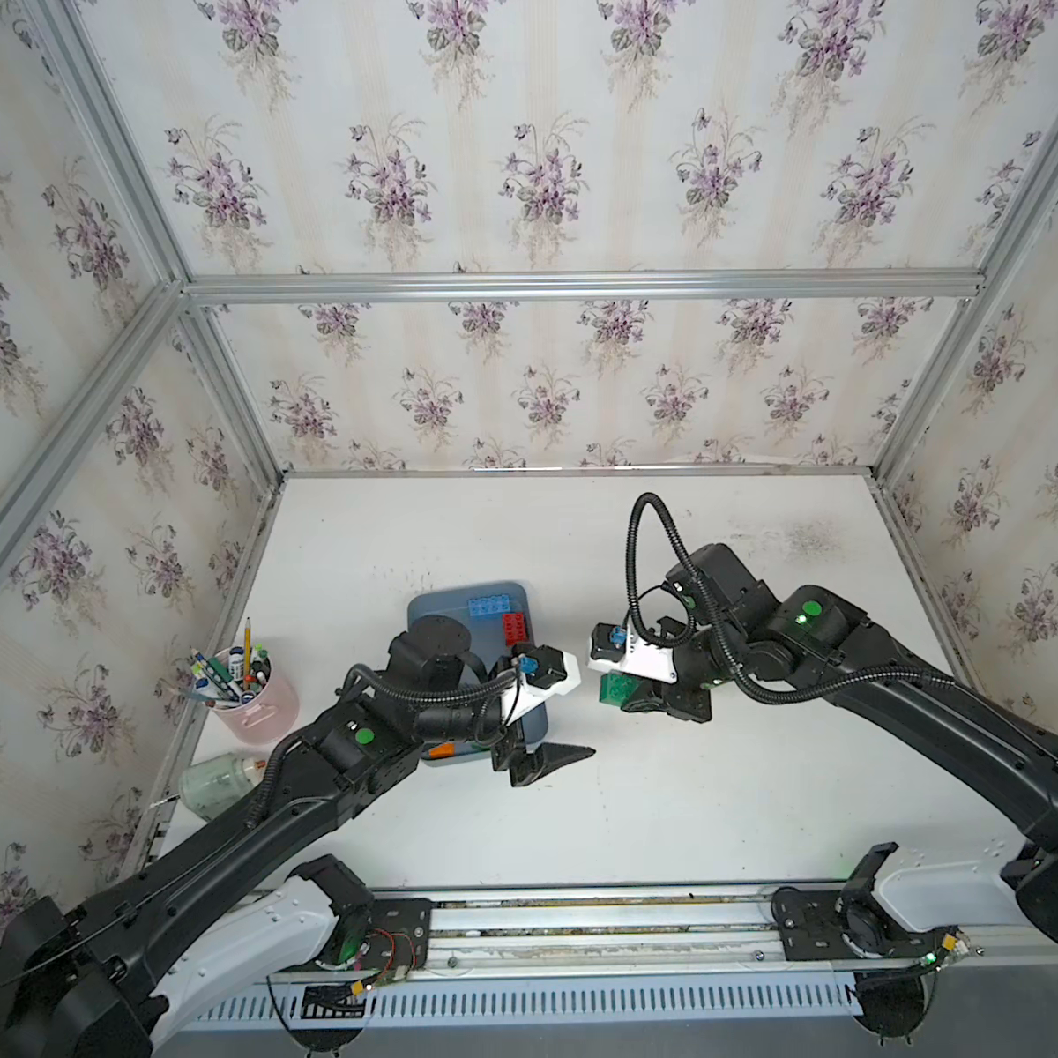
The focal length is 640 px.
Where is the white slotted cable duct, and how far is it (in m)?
(312, 1003), 0.728 m
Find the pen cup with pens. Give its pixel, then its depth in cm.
(249, 695), 82.1 cm
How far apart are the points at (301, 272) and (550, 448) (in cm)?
51.6
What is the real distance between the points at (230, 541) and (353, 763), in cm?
75.9
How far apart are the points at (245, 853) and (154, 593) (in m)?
0.612
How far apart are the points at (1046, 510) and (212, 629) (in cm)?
127.8
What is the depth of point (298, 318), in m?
1.035
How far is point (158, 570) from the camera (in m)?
0.942
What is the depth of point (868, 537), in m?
1.154
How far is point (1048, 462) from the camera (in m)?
0.898
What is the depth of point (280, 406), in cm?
115.9
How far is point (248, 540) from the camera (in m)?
1.186
